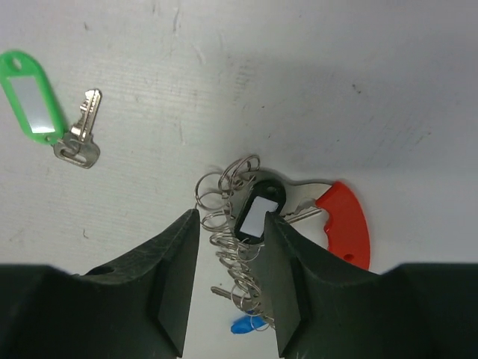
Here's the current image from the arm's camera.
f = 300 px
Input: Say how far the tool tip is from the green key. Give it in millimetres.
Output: 126 mm
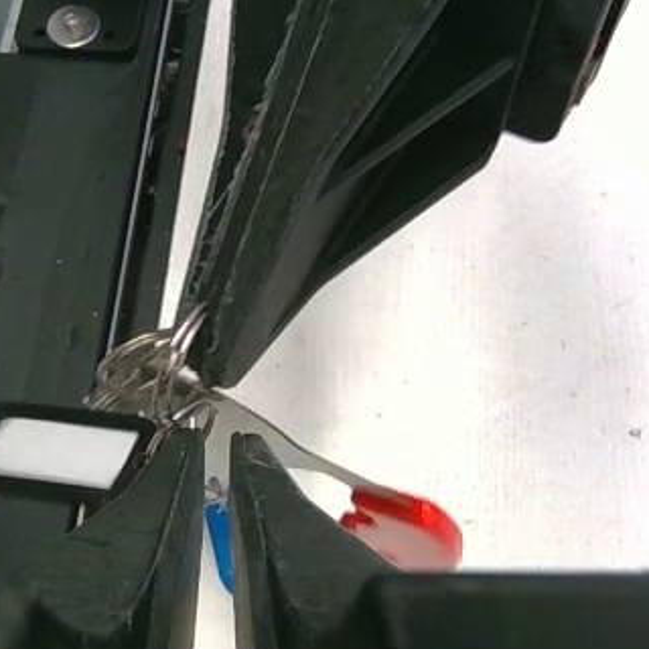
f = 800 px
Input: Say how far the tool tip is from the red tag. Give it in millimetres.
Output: 60 mm
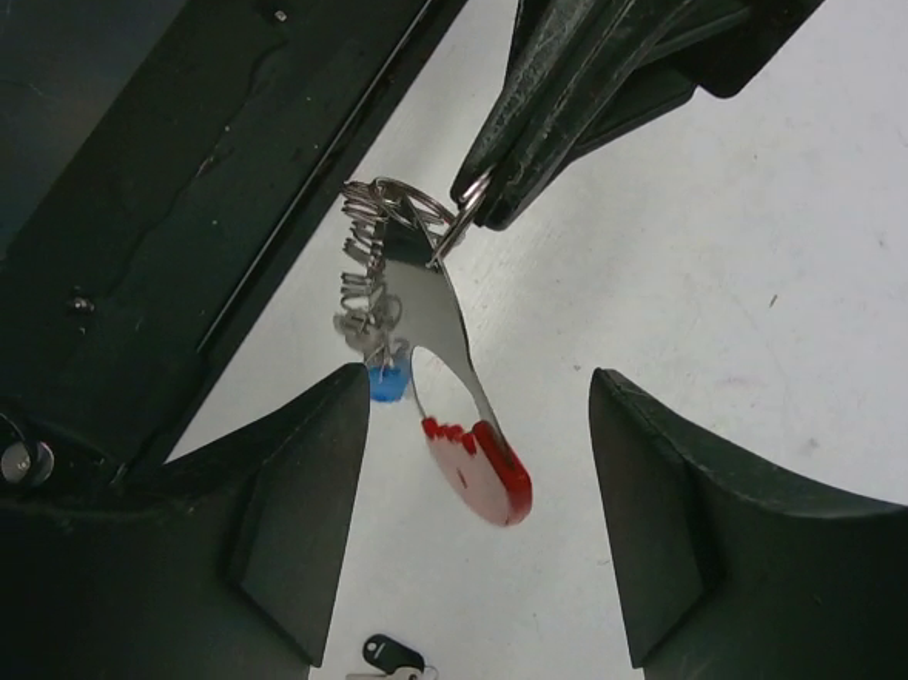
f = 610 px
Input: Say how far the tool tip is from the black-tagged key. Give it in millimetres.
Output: 376 mm
